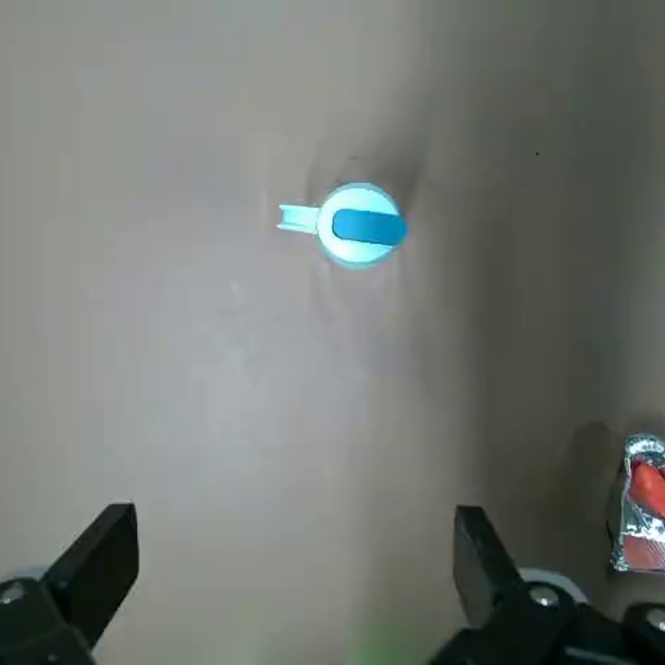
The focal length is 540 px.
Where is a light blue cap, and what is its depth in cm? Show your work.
Position in the image: (358, 225)
Edge pixels: (332, 193), (355, 266)
Span in pixels = sqrt((355 - 332)^2 + (266 - 193)^2) = 77 px
Actual span: about 5.6 cm
Distance = focal length * actual span / span in pixels = 540 * 5.6 / 77 = 39.3 cm
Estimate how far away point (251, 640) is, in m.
0.679
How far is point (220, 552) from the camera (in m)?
0.657
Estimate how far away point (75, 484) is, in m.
0.647
